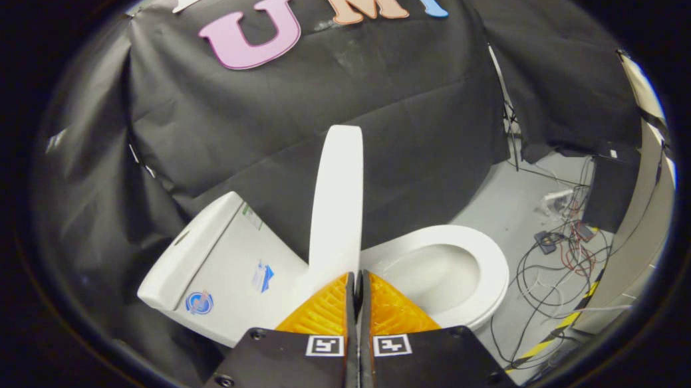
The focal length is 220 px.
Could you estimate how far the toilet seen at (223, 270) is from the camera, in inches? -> Around 11.3 inches.
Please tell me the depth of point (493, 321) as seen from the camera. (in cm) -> Estimated at 44.7 centimeters.
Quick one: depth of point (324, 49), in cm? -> The camera is 51.9 centimeters from point (324, 49).
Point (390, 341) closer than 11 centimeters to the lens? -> Yes.
